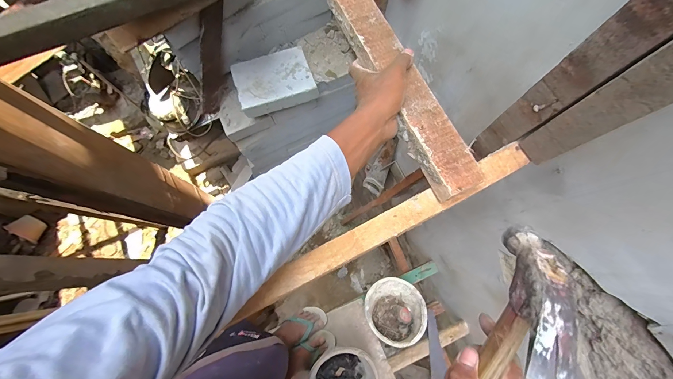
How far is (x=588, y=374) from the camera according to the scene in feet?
2.14

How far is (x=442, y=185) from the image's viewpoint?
364 millimetres

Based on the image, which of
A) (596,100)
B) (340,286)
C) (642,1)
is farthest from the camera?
(340,286)

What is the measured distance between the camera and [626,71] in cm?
25.8

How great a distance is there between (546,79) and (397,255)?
111.9 centimetres

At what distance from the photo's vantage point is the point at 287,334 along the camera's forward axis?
3.815ft

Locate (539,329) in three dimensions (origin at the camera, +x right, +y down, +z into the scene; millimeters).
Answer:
(136, 94, 195)

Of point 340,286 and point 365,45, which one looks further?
point 340,286

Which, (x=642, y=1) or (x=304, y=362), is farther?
(x=304, y=362)

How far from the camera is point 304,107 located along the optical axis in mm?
1265

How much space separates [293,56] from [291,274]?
95.9 cm

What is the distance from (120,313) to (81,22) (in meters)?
0.60

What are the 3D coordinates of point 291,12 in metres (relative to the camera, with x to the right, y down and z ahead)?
(-0.170, -0.668, 1.099)

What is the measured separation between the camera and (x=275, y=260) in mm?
292

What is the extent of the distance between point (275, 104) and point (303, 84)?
0.13 metres

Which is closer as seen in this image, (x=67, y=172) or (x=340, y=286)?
(x=67, y=172)

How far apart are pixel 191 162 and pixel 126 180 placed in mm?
1007

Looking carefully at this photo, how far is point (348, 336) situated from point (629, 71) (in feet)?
4.10

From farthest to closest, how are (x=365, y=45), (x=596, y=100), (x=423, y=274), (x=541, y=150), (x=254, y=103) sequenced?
1. (x=423, y=274)
2. (x=254, y=103)
3. (x=365, y=45)
4. (x=541, y=150)
5. (x=596, y=100)

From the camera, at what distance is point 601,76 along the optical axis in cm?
27.8

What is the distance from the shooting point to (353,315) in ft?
4.18

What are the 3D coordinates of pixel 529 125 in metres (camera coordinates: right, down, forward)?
(0.253, -0.083, 0.381)

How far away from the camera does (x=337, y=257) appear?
14.65 inches
